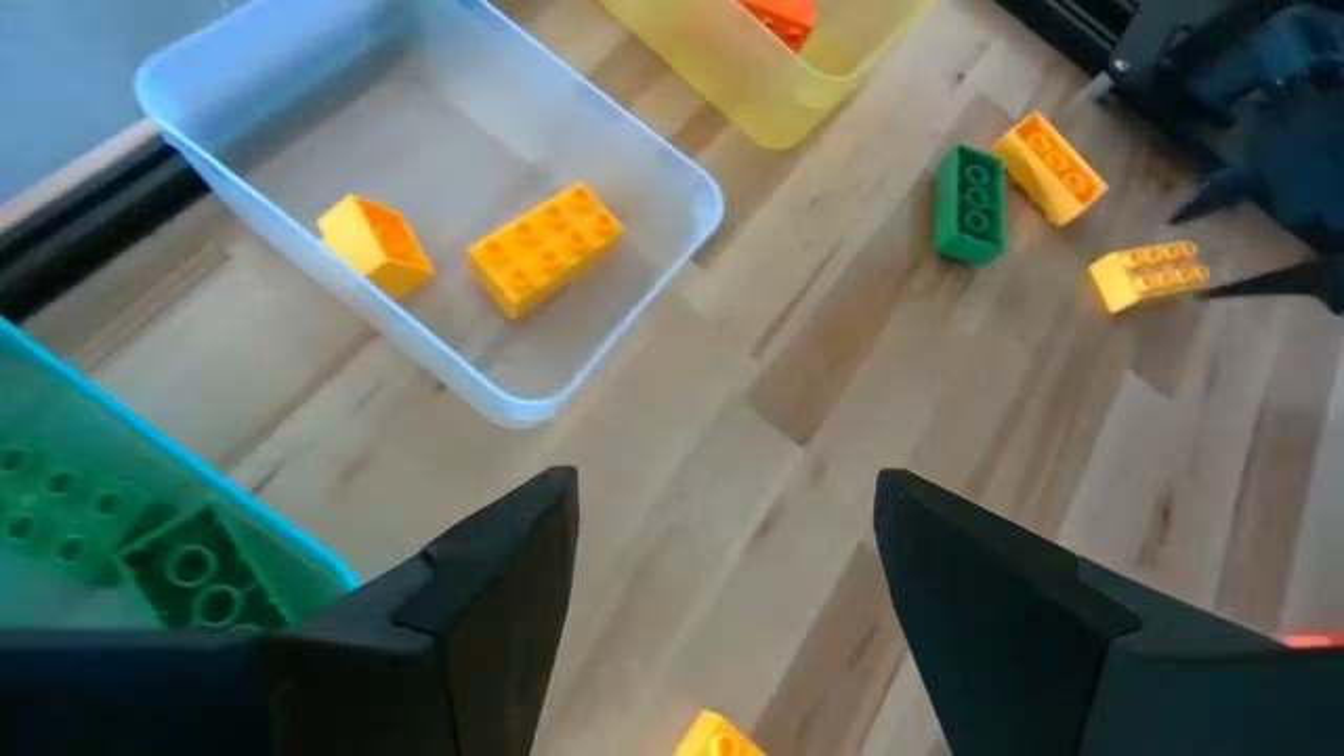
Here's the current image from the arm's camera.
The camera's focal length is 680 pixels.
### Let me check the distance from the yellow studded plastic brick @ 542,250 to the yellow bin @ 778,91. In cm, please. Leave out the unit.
15.0

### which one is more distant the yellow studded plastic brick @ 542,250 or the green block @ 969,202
green block

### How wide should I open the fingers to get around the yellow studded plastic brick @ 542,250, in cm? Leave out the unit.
3.4

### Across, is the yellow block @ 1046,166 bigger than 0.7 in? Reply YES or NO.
YES

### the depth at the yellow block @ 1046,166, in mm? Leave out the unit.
408

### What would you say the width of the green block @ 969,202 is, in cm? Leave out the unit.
4.0

